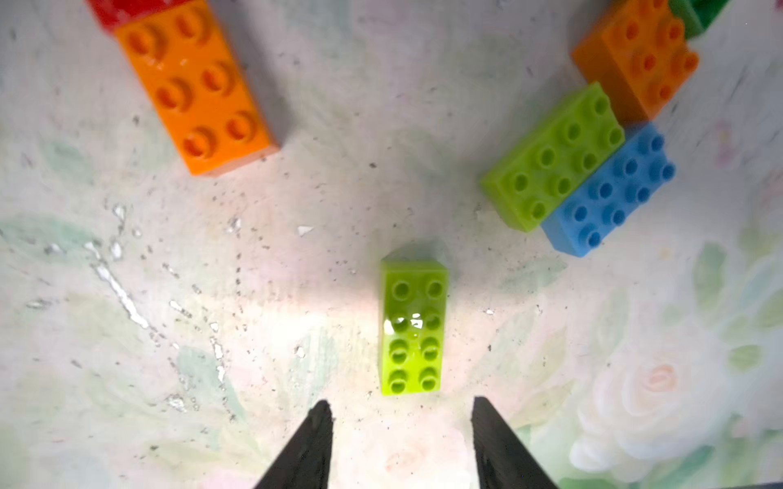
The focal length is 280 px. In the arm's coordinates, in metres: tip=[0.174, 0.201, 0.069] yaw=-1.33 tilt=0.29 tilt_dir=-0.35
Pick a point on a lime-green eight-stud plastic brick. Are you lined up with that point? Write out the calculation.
Lime-green eight-stud plastic brick: at (413, 326)
Where the gripper would land: (383, 343)
Error right in the picture ≈ 0.014 m
Error up in the picture ≈ 0.008 m
Picture right, in the arm's axes = (cos(yaw), sin(yaw)) = (cos(-1.33), sin(-1.33)) = (0.238, -0.971)
Picture up, in the arm's axes = (-sin(yaw), cos(yaw)) = (0.971, 0.238)
Move = error right × picture right + error up × picture up = 0.014 × (0.238, -0.971) + 0.008 × (0.971, 0.238) = (0.011, -0.012) m
Target = tip + move = (0.174, 0.201) + (0.011, -0.012) = (0.185, 0.189) m
Length of the move = √(0.011² + (-0.012)²) = 0.016 m
Lined up (within 0.02 m)? 0.016 < 0.02, so yes
